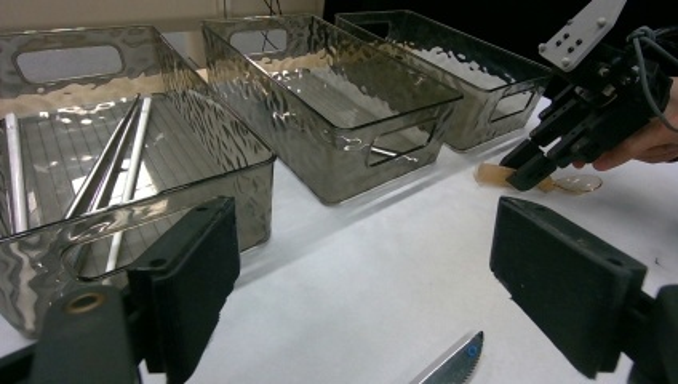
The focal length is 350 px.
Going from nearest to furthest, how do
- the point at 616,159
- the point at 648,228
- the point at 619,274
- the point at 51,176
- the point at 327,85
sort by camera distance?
the point at 619,274
the point at 51,176
the point at 616,159
the point at 648,228
the point at 327,85

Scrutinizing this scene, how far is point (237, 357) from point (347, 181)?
154 mm

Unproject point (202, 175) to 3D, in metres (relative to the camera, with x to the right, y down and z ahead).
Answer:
(-0.119, -0.015, 0.301)

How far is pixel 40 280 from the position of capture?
0.164 meters

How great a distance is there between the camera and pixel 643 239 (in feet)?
1.055

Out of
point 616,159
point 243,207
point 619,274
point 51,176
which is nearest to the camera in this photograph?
point 619,274

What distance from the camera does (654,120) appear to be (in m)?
0.281

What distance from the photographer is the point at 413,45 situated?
57.0cm

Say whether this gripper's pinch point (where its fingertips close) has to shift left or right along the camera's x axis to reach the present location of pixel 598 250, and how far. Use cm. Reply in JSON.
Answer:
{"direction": "right", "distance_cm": 4.1}

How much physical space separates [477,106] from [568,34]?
3.78 inches

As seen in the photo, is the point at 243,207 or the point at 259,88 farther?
the point at 259,88

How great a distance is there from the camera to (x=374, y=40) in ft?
1.417

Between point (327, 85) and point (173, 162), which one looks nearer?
point (173, 162)

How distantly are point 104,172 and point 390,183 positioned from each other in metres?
0.249

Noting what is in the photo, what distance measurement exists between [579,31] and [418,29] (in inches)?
12.39

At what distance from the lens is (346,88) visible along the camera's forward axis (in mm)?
457

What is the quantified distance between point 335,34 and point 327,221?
0.272 m

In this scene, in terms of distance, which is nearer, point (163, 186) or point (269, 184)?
point (269, 184)

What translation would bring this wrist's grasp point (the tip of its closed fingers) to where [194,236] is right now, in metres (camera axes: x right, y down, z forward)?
(-0.042, 0.002, -0.037)

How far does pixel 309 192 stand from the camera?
0.307 m

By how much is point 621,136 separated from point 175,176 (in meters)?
0.372

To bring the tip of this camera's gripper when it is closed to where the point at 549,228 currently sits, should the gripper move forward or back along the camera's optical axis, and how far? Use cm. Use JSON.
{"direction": "back", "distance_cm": 3.7}

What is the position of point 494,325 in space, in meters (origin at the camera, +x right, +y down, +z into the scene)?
(0.104, 0.089, 0.231)

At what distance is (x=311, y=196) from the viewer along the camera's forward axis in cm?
30.5

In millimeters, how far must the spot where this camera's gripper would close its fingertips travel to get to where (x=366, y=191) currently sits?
203

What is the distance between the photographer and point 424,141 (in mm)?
360

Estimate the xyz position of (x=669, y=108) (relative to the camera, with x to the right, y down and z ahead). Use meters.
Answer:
(0.261, -0.067, 0.273)
